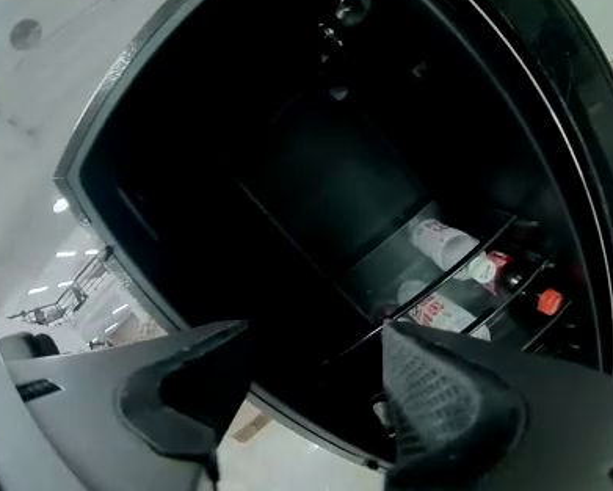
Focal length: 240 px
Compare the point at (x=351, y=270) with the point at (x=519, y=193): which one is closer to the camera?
The point at (x=519, y=193), I think.
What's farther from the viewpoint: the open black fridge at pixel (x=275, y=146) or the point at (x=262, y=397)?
That's the open black fridge at pixel (x=275, y=146).
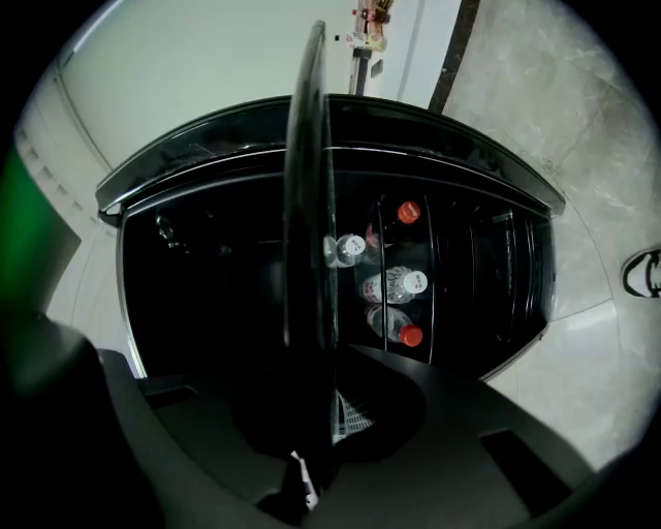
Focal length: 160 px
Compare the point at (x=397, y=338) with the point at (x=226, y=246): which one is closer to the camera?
The point at (x=397, y=338), I think.
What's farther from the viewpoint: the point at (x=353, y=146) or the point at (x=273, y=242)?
That's the point at (x=273, y=242).
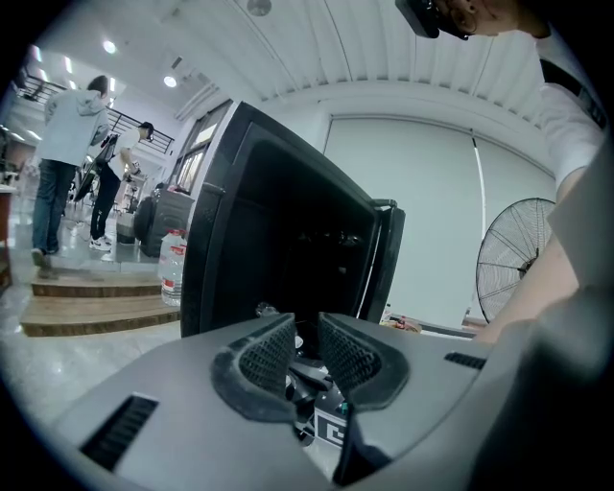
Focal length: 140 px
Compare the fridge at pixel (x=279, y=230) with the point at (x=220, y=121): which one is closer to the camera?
The fridge at pixel (x=279, y=230), I think.
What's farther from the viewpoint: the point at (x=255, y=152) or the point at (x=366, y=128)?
That's the point at (x=366, y=128).
